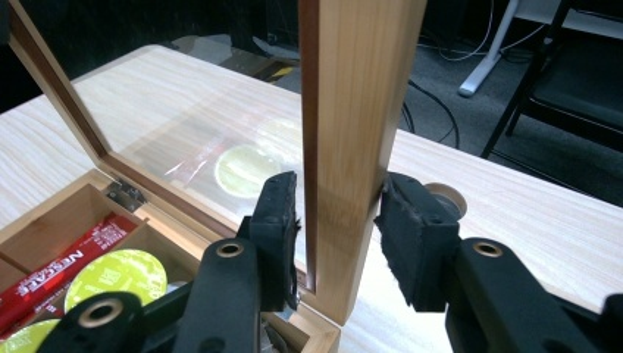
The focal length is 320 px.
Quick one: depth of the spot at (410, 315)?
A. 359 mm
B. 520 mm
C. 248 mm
C
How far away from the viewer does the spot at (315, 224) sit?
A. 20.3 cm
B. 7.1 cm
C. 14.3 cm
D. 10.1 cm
D
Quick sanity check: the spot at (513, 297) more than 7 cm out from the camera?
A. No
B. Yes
A
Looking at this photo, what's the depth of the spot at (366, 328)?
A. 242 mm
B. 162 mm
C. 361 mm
A
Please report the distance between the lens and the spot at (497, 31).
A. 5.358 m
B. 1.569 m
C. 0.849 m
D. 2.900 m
B
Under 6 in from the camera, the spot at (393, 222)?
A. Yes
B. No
A
